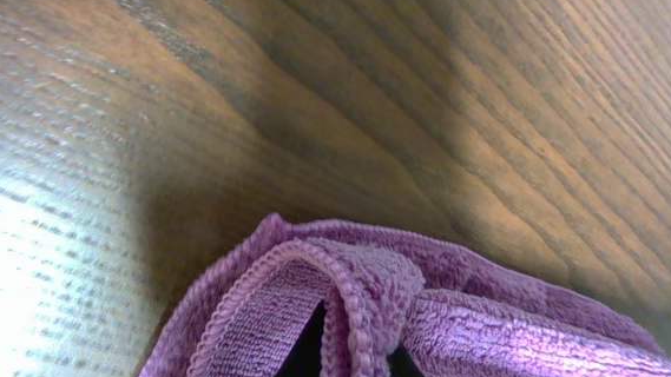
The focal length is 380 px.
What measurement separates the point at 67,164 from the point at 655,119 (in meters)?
0.258

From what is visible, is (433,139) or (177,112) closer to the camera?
(177,112)

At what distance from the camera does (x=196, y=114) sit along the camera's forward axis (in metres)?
0.106

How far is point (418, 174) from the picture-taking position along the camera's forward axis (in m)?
0.139

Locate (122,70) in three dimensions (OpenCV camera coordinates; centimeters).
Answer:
(-5.4, -3.0, 9.7)

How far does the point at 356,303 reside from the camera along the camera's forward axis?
78 mm

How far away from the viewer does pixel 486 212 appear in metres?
0.155

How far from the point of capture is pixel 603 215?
0.617ft

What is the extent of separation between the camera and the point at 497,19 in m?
0.145

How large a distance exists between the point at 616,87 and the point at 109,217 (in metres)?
0.219

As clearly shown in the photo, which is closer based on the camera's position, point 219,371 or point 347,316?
point 347,316

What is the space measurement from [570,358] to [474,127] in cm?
9.8

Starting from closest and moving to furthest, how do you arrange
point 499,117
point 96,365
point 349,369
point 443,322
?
point 349,369, point 96,365, point 443,322, point 499,117

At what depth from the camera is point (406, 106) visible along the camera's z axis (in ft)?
0.437

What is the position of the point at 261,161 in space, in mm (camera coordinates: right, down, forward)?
(-22, -8, 115)

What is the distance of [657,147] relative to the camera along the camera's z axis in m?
0.201

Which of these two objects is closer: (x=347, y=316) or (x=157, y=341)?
(x=347, y=316)

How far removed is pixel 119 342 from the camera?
4.12 inches

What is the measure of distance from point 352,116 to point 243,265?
0.058 m

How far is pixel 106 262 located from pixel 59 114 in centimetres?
3.9

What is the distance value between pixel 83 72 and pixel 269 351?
3.53 inches

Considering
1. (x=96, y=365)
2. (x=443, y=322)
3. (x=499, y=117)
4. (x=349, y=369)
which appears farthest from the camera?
(x=499, y=117)

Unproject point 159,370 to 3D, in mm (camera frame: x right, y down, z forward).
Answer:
(-48, 50, 105)
